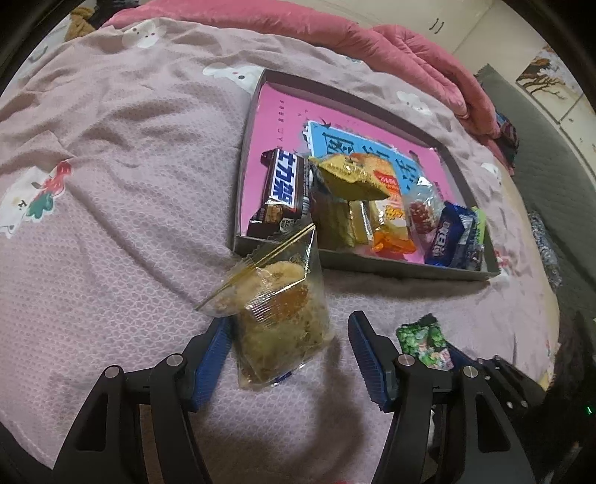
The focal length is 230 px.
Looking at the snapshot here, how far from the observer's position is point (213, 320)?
0.328 feet

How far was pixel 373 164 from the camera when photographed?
7.19 inches

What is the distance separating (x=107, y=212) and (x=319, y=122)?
0.724ft

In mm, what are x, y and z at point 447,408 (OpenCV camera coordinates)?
(58, 58, 57)

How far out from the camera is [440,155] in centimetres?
29.3

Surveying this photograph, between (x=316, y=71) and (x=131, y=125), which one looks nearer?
(x=131, y=125)

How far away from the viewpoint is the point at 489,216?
0.30 meters

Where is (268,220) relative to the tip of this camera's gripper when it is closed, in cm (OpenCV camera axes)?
(-1.4, -5.5, 0.4)

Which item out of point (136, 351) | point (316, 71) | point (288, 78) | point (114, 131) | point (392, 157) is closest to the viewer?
point (136, 351)

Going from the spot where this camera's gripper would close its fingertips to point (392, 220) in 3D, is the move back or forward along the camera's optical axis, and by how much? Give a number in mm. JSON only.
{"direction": "forward", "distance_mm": 26}

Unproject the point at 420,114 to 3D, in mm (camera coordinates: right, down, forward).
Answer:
(240, -266, 327)

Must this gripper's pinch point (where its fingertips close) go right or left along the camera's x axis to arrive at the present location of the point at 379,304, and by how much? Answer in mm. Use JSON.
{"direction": "right", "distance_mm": 61}

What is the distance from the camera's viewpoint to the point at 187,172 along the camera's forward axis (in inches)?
5.57

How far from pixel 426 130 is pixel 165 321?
0.43 m

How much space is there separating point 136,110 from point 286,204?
0.17 m

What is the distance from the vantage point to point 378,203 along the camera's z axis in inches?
6.27

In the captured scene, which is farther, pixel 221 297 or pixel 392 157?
pixel 392 157

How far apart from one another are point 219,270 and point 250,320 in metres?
0.04

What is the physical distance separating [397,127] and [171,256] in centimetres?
32.4

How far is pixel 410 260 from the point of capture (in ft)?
0.58

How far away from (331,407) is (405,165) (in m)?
0.27

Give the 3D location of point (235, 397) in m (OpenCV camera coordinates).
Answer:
(-0.030, 0.074, 0.100)

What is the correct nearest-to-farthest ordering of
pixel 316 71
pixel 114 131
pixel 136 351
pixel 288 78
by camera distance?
pixel 136 351 < pixel 114 131 < pixel 288 78 < pixel 316 71

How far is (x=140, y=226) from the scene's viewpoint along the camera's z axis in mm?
105

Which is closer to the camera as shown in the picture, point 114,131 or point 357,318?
point 357,318

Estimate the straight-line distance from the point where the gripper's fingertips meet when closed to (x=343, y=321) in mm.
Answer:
33

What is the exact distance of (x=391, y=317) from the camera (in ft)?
0.51
